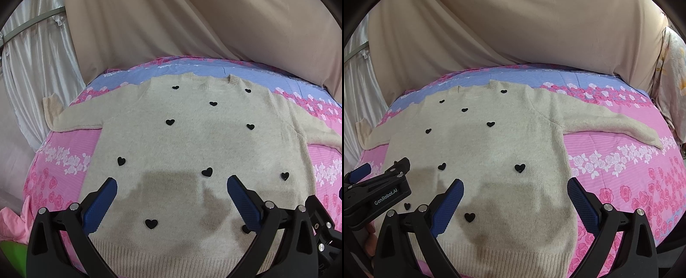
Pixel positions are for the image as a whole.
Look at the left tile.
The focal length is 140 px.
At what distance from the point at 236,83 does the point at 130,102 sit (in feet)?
1.088

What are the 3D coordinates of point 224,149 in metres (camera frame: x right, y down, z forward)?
(0.104, 0.021, 0.247)

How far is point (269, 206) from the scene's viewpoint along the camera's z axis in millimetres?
60

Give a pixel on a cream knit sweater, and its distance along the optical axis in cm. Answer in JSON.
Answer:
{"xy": [193, 144], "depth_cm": 26.5}

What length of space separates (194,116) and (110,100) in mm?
287

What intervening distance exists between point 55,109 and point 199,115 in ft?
1.820

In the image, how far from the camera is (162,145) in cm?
27.3

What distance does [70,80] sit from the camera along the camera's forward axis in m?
0.449

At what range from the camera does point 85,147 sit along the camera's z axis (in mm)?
317

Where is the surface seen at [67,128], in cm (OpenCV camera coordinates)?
(-36.2, -3.7, 37.3)

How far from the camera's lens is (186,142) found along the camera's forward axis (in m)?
0.270

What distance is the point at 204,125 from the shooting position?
292mm

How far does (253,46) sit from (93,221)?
2.180ft

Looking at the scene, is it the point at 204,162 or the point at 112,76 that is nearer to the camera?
the point at 204,162

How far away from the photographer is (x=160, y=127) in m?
0.303

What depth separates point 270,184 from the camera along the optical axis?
187mm

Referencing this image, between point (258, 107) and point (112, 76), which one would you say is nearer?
point (258, 107)

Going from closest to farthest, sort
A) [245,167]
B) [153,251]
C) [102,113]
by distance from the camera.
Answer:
[153,251]
[245,167]
[102,113]
